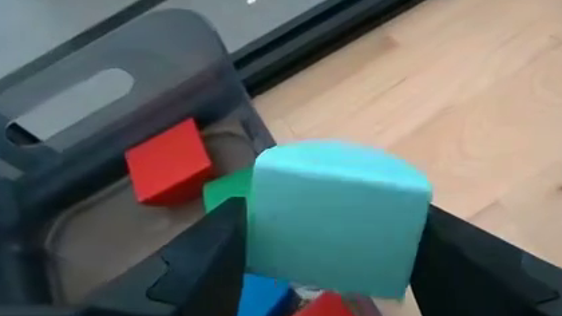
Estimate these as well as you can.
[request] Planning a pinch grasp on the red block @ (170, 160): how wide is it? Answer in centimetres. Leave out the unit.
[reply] 3.9
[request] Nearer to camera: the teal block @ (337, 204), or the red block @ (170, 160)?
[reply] teal block
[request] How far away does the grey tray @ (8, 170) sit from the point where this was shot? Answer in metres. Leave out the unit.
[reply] 0.195
